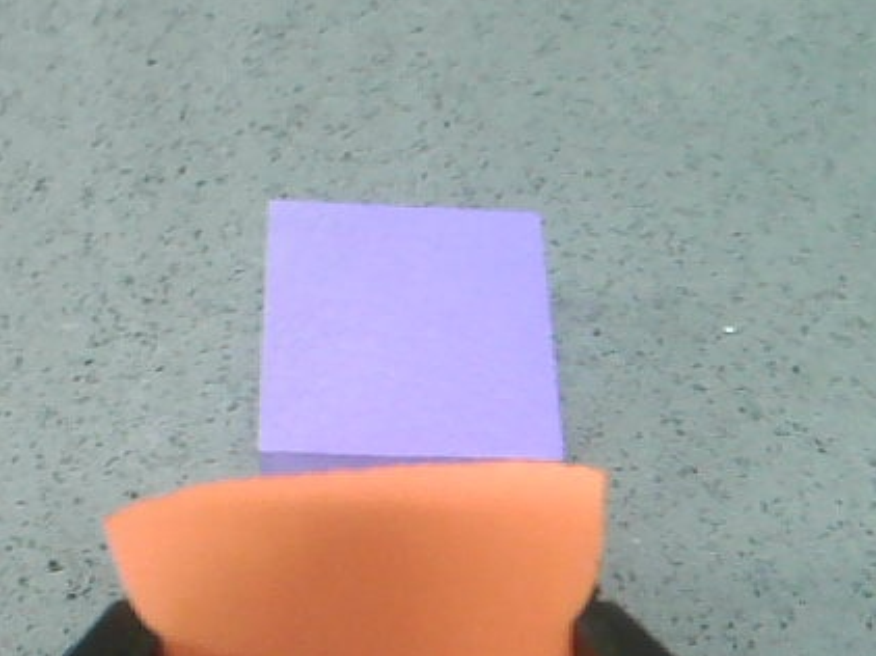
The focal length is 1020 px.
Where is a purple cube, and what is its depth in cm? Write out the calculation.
Pixel: (409, 347)
Edges: (264, 337), (551, 337)
Size in pixels = 551 − 264 = 287 px
Physical size ≈ 5.9 cm
Depth = focal length × physical size / size in pixels = 1020 × 5.9 / 287 = 21.0 cm
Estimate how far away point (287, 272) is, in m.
0.215
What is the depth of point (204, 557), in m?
0.111
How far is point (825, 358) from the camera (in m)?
0.288
